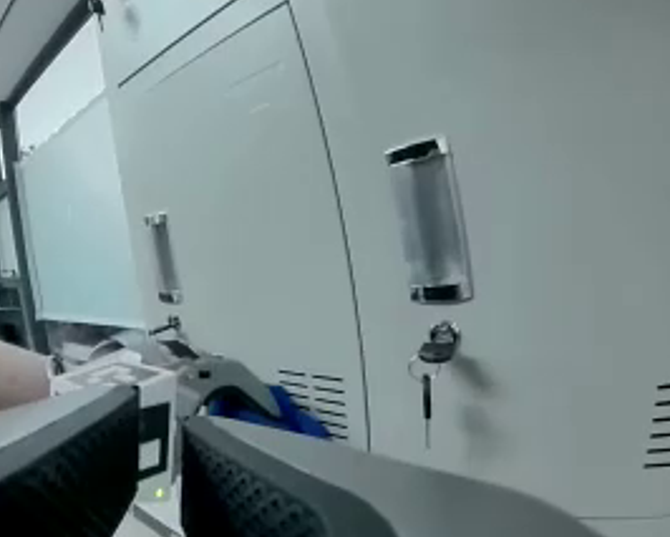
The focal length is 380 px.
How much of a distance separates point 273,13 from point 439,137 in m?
0.175

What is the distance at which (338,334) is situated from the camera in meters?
0.335

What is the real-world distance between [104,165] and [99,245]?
0.462 metres

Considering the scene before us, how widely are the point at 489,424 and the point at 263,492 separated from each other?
10.16 inches

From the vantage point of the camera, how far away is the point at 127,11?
0.359 m

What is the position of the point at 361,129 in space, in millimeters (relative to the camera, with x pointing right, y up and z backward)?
(24, 102, -287)

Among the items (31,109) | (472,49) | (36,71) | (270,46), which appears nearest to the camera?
(472,49)

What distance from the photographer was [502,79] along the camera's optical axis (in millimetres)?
241

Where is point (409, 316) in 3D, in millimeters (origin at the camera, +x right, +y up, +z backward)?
(55, -35, -305)

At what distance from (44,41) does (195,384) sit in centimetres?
245.1

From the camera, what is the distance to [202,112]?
345 mm

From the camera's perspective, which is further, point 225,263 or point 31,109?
point 31,109

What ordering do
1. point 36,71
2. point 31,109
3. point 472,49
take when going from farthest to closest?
1. point 31,109
2. point 36,71
3. point 472,49

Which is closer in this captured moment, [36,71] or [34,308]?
[36,71]

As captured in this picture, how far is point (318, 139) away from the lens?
304 millimetres

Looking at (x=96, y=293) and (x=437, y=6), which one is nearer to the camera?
(x=437, y=6)

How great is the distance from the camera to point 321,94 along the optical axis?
293 mm

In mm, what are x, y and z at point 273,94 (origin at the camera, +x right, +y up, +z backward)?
(-45, 149, -310)

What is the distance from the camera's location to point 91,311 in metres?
1.968

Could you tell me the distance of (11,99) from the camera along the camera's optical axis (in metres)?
1.927

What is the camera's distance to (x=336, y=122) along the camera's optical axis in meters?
0.295

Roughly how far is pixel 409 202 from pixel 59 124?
2458 mm

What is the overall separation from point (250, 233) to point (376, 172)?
13.1 cm
